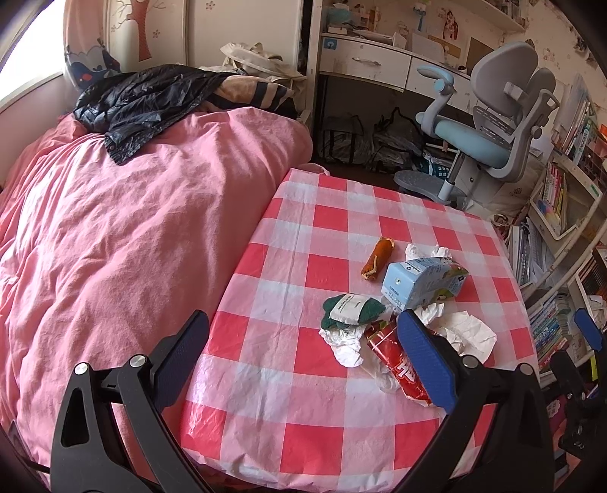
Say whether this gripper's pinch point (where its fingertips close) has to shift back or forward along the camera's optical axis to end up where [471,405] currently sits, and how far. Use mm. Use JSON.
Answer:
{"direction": "back", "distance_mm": 86}

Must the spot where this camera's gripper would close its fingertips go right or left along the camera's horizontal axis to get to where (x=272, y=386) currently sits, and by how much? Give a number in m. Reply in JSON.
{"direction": "left", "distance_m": 0.028}

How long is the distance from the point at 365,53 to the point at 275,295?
3.530 ft

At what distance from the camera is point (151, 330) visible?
7.38 inches

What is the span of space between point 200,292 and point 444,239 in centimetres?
40.3

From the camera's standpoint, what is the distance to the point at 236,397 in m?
0.182

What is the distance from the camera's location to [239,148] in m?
0.441

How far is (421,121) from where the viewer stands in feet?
2.167

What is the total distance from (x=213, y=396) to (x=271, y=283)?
15.1cm

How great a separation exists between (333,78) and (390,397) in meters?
1.656

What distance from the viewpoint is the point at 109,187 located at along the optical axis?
0.939 ft

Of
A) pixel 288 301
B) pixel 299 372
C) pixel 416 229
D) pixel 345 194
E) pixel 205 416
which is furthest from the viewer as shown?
pixel 345 194

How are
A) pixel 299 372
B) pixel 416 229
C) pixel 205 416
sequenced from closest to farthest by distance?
pixel 205 416 → pixel 299 372 → pixel 416 229

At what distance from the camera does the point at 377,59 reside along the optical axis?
2.474 ft

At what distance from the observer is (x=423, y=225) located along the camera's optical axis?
1.290 ft

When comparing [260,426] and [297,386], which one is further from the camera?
[297,386]

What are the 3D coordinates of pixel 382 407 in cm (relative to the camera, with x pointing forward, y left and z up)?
(18.9, -8.2, -16.5)

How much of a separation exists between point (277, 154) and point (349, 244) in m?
0.256

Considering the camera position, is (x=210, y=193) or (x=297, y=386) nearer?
(x=297, y=386)

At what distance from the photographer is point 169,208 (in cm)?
27.7

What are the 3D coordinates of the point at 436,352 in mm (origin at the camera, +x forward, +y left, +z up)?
(74, -53, -42)

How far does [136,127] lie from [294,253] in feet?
1.557

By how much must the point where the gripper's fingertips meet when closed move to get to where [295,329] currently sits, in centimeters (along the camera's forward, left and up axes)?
(11.4, 0.7, -5.6)

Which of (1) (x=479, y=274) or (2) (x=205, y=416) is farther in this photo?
(1) (x=479, y=274)

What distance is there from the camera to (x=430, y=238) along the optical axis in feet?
1.217

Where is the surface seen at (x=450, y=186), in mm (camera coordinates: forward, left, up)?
(830, -633, 260)

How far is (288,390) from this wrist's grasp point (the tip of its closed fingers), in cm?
12.6
